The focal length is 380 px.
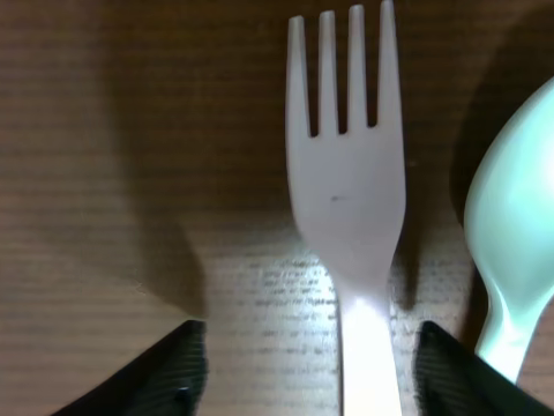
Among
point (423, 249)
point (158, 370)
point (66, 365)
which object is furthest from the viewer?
point (66, 365)

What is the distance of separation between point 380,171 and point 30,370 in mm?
116

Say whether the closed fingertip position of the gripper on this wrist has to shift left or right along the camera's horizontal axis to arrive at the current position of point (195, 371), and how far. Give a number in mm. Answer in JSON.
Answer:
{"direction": "left", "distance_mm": 26}

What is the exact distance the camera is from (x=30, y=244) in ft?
0.317

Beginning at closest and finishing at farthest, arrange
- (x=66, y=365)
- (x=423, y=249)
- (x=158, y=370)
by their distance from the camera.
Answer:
(x=158, y=370) → (x=423, y=249) → (x=66, y=365)

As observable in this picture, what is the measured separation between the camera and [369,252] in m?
0.092

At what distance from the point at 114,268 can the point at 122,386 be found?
0.130 feet

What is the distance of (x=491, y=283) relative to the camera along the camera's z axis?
0.087 m

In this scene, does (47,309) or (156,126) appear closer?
(156,126)

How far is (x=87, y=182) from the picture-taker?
8.9 centimetres

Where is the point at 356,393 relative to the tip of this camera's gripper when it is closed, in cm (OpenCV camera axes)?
(1.8, 2.2, 1.6)

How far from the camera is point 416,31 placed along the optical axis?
2.90 inches

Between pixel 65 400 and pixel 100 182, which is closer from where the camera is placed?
pixel 100 182

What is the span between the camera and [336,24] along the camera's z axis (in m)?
0.074

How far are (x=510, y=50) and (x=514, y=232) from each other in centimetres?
3.9

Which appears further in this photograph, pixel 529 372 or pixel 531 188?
pixel 529 372

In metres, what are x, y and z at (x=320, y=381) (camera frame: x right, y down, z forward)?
(0.014, 0.054, 0.115)

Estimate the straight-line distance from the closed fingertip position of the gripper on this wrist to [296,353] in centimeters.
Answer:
1.7

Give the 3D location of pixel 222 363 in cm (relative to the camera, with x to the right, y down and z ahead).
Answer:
(-1.6, 4.6, 11.2)

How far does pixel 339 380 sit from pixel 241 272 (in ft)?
0.161

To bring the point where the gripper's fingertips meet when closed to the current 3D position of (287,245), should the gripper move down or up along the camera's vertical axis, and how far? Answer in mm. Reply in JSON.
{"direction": "up", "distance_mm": 24}

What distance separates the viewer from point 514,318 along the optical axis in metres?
0.092

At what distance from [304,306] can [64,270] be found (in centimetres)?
6.3

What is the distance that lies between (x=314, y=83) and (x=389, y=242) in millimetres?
41

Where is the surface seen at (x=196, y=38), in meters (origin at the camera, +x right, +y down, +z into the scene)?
(-0.016, -0.034, 0.076)

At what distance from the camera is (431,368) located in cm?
7.4

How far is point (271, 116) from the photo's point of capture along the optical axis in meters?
0.082
